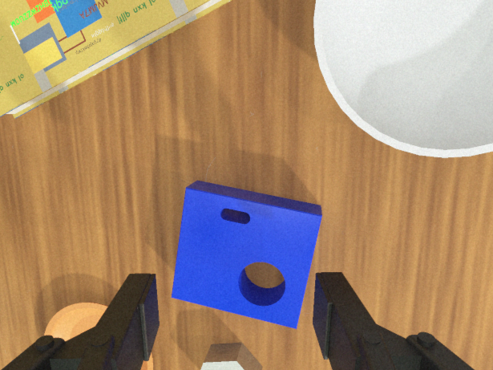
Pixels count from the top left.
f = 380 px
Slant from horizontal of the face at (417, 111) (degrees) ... 42 degrees
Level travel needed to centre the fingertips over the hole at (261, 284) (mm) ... 12 mm
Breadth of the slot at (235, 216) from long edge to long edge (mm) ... 6 mm
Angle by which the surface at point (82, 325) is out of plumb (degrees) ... 90 degrees
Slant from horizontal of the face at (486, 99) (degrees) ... 42 degrees
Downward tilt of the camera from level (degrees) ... 76 degrees
